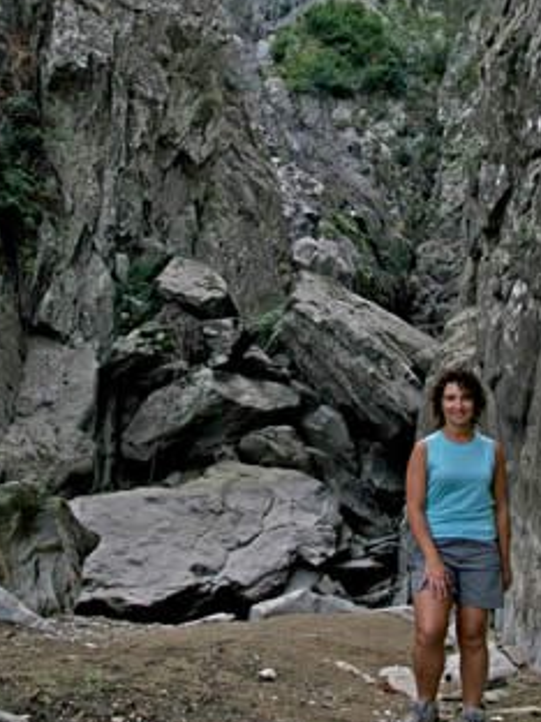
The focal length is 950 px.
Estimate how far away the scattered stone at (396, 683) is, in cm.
698.0
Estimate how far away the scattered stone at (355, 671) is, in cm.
726.6
